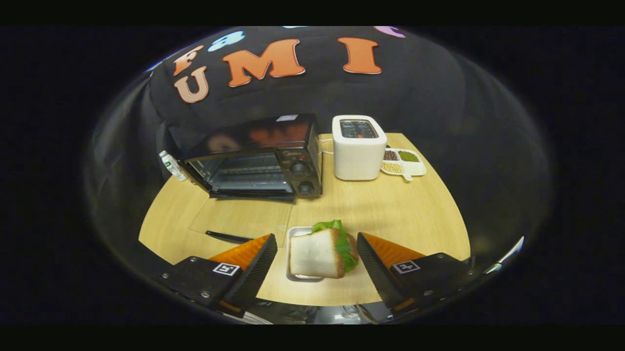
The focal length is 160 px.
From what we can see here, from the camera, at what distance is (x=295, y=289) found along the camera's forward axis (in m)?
0.246

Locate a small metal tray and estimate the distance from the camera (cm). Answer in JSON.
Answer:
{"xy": [300, 231], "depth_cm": 31.7}

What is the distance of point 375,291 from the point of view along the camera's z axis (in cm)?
22.6

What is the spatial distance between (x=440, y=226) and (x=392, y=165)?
10.35 inches

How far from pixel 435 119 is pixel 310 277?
90.6 centimetres

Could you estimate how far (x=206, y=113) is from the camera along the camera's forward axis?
2.149ft

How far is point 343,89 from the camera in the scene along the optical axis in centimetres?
56.1

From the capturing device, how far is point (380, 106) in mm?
606

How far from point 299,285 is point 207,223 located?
32.9 centimetres

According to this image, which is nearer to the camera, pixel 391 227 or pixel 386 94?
pixel 391 227

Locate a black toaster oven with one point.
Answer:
[263,156]

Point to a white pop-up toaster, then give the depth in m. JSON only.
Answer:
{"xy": [358, 146], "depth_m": 0.340}

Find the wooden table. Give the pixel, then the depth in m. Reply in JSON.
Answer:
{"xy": [390, 214], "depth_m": 0.361}

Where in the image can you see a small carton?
(171, 165)

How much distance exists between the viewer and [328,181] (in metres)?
0.465

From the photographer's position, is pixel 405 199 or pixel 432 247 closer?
pixel 432 247

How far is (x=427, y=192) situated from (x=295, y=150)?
0.397m

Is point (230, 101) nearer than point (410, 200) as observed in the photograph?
No

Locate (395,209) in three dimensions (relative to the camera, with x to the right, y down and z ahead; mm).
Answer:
(201, 81, 370)

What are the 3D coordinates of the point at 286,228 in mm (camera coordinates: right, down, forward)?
(-71, 127, 359)

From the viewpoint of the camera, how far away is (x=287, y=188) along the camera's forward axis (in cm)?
40.7

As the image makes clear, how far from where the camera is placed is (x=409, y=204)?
14.68 inches
